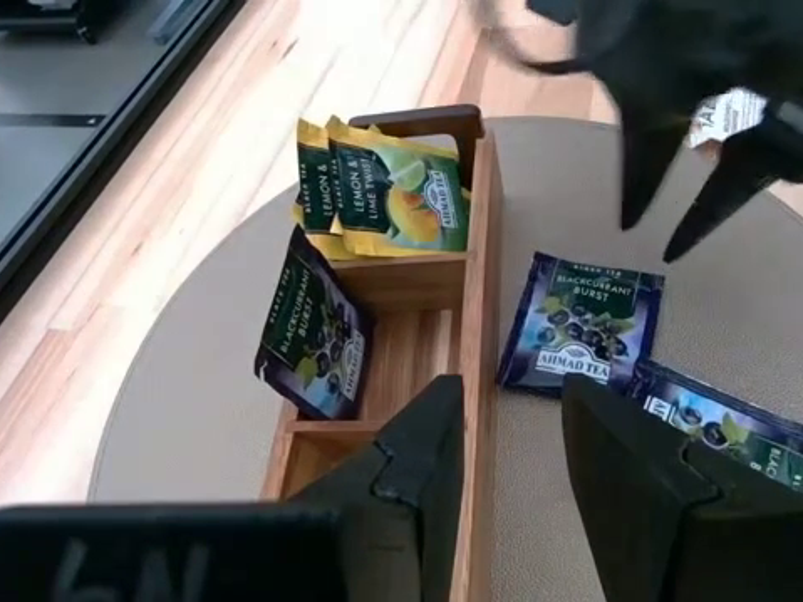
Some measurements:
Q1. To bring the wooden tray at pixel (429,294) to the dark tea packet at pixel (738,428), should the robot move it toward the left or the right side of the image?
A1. right

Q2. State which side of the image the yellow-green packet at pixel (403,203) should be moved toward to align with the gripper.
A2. right

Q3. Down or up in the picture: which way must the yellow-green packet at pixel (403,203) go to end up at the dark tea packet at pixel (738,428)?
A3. down

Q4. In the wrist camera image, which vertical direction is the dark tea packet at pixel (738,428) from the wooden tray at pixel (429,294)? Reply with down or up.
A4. down

